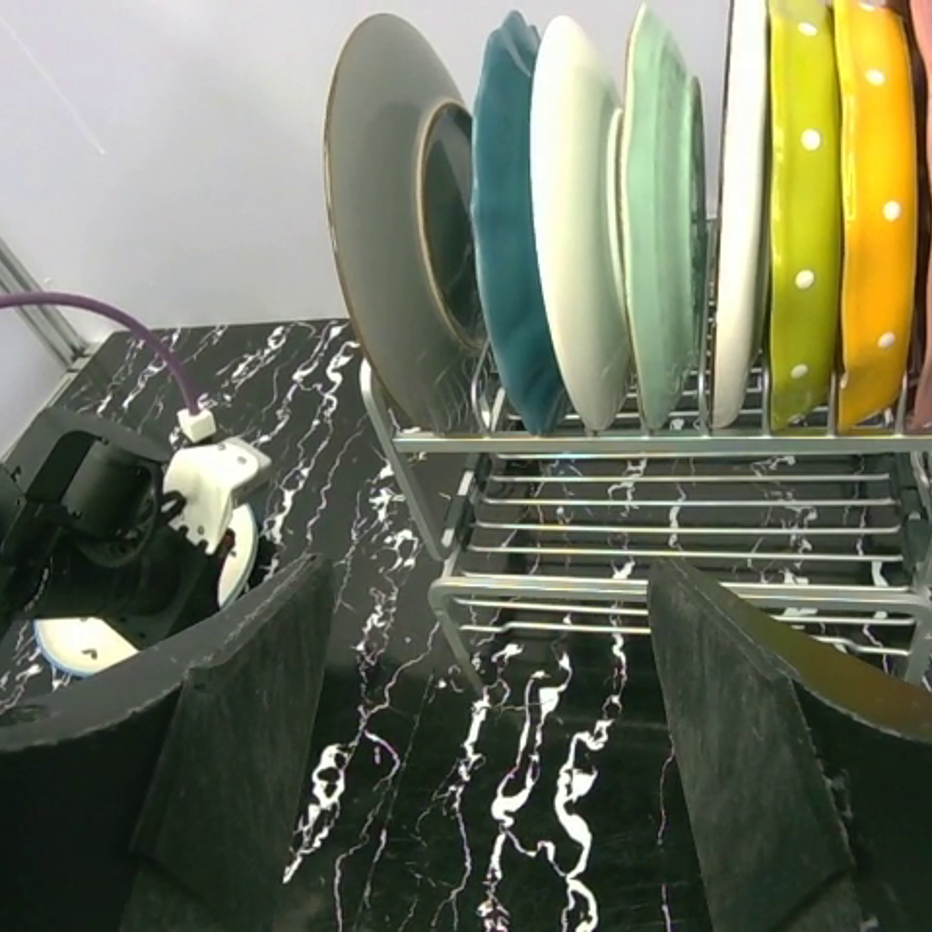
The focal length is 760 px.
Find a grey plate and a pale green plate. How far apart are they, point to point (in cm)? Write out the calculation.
Grey plate: at (397, 117), depth ≈ 35.0 cm
Pale green plate: at (806, 208), depth ≈ 27.5 cm
Offset in the image plane ≈ 17.3 cm
Depth offset = 35.0 - 27.5 = 7.5 cm
Straight-line distance = sqrt(offset in the image plane^2 + depth offset^2) = sqrt(17.3^2 + 7.5^2) = 18.9 cm
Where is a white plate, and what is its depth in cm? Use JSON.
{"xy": [577, 111], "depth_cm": 31.4}
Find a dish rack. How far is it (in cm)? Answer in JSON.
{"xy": [820, 523], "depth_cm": 56.4}
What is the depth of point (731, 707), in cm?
9.7
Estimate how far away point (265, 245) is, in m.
0.846
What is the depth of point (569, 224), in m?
0.307
